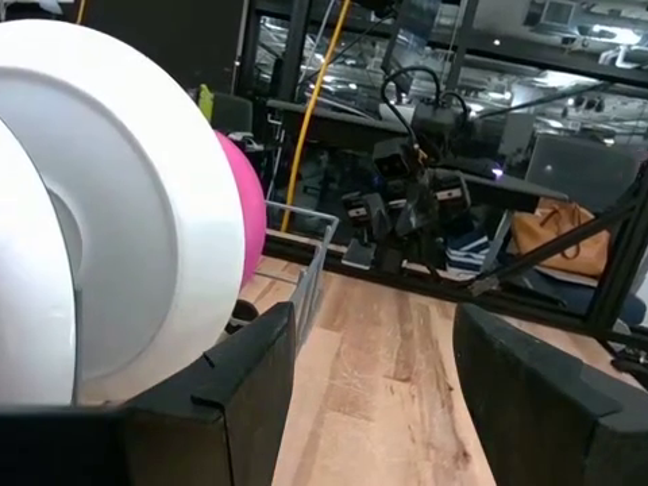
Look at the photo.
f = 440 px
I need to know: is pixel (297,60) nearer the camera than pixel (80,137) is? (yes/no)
no

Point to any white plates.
(131,231)

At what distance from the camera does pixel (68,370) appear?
0.132 meters

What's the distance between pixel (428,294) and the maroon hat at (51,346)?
maroon hat not found

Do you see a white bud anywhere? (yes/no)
no

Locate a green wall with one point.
not in this picture

